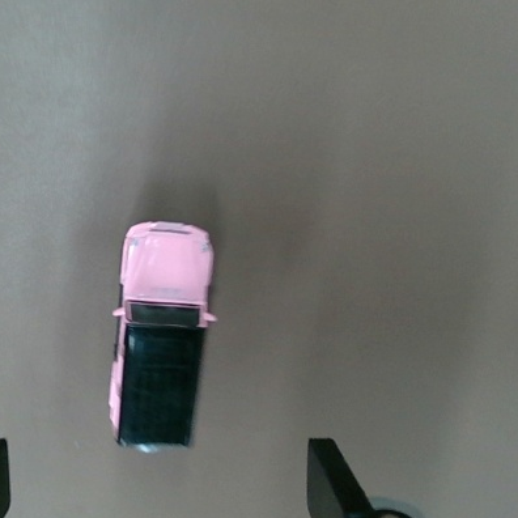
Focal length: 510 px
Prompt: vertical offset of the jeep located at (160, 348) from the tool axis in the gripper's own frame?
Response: 0.4 centimetres up

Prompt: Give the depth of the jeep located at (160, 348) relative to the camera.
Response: 26.9 centimetres

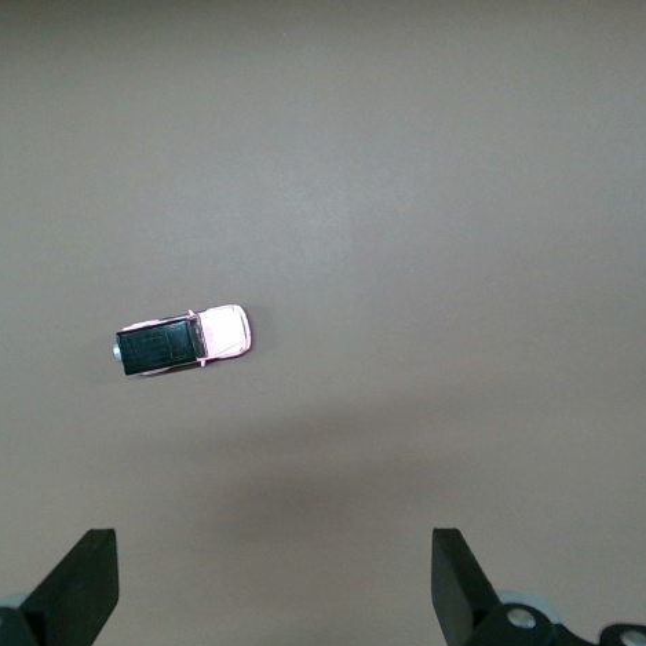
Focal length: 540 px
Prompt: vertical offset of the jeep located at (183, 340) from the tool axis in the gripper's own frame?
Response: 2.7 centimetres up

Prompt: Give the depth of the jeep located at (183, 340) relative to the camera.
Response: 51.4 centimetres

